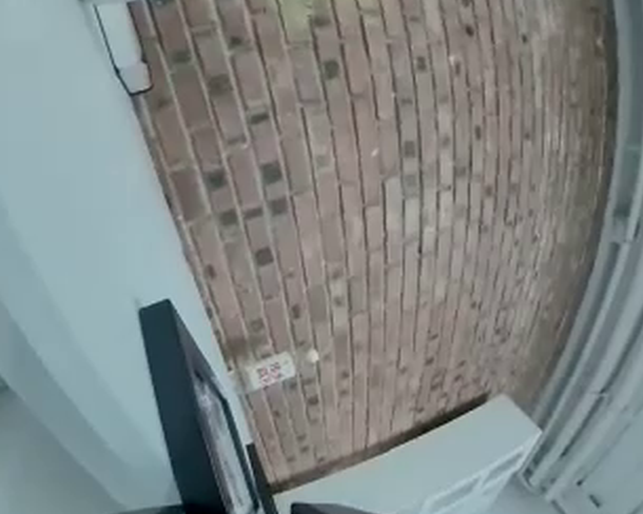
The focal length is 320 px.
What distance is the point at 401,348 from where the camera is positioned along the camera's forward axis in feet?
3.50

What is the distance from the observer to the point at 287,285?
0.79 m

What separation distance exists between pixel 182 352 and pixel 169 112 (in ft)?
1.97

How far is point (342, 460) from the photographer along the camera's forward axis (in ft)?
3.95

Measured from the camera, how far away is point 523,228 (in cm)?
111.9

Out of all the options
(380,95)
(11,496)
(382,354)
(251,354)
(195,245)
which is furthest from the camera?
(382,354)

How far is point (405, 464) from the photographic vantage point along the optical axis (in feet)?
3.68

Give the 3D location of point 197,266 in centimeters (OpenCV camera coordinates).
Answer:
(-27.4, 1.4, 67.6)

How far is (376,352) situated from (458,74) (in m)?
0.83

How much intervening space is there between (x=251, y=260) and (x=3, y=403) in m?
0.65

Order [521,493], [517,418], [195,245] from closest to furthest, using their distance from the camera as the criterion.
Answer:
[195,245], [517,418], [521,493]

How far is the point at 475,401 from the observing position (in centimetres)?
146.4

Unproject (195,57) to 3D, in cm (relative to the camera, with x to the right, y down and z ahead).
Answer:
(-21.5, -39.1, 55.1)

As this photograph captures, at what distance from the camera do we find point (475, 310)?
1.16 meters

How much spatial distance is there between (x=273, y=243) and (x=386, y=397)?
77.6cm

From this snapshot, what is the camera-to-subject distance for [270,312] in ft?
2.62

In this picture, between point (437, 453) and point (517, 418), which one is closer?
point (437, 453)

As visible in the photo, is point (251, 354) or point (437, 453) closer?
point (251, 354)

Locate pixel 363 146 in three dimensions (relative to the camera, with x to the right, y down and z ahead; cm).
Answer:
(10.1, -25.6, 76.1)

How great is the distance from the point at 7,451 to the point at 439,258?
45.35 inches

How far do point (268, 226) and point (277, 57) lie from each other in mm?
353

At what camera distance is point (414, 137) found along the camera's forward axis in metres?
0.81

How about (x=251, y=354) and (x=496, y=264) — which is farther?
(x=496, y=264)
